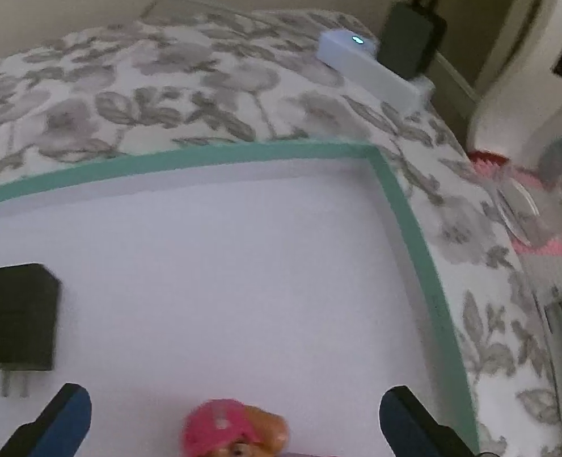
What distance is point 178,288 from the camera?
175 millimetres

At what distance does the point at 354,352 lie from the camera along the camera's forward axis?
170mm

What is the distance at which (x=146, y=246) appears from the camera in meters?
0.185

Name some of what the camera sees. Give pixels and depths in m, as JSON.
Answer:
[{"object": "teal-rimmed tray", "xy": [413, 237], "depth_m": 0.190}]

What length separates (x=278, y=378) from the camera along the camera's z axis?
0.516 ft

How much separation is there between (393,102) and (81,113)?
269 millimetres

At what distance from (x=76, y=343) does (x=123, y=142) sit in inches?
5.81

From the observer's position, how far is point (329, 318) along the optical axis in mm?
178

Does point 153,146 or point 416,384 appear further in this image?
point 153,146

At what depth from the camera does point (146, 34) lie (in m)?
0.328

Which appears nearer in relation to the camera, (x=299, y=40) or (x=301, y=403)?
(x=301, y=403)

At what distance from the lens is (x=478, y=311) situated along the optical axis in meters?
0.197

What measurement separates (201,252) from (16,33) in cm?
43.8

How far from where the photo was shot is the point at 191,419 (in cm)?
11.9

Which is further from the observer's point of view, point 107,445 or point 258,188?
point 258,188

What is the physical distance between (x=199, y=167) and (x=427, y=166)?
0.578 ft

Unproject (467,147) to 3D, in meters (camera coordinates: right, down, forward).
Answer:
(0.186, -0.085, 0.307)

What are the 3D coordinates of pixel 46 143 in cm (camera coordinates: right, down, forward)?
(-17.8, -7.4, 22.3)
